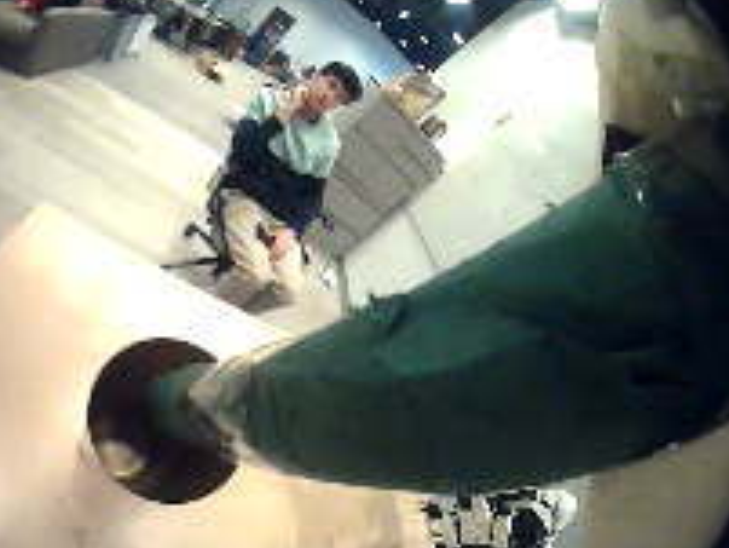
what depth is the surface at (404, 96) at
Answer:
189 centimetres.
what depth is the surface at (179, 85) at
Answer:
227 centimetres.
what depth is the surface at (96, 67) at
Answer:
128 centimetres.
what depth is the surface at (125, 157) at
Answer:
119 centimetres.
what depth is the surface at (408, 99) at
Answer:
189 centimetres.
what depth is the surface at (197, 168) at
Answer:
173 centimetres.
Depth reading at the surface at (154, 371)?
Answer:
16 centimetres.
